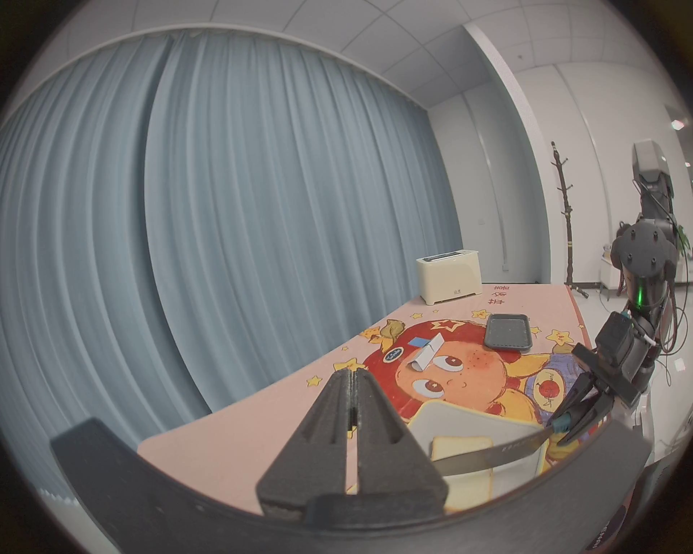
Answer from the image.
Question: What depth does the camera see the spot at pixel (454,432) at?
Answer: approximately 19.0 cm

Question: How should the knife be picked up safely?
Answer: By the handle, away from the blade

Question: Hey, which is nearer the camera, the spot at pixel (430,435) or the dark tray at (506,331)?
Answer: the spot at pixel (430,435)

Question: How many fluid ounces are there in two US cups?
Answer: Two US cups equal 16 US fluid ounces.

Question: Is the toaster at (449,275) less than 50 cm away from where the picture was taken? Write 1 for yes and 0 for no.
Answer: 0

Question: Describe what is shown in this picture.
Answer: A robot arm holds a knife over a slice of bread on a board, on a table with a cartoon-print cover, with a toaster and a tray nearby and blue curtains behind.

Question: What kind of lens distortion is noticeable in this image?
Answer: Fisheye distortion with dark corners

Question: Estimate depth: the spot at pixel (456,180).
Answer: approximately 226.8 cm

